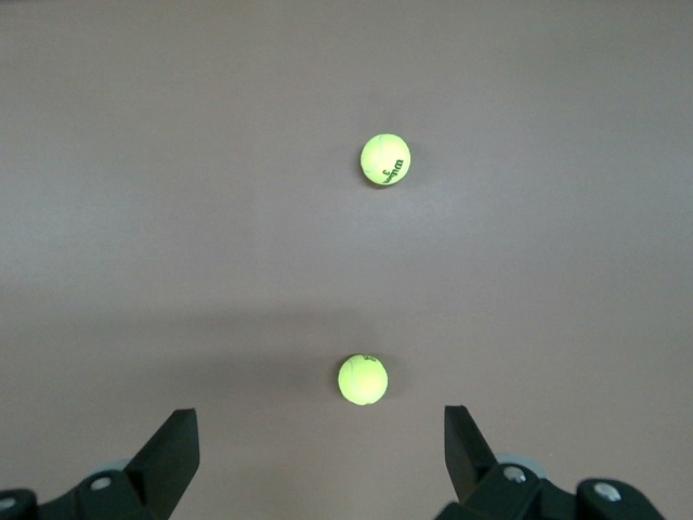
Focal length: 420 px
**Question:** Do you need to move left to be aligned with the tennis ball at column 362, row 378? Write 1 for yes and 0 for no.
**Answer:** 0

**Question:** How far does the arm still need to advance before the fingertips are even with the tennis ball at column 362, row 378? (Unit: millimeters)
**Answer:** Around 377mm to go.

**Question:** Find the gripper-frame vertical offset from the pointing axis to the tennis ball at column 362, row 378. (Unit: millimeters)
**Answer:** Shift 139mm down.

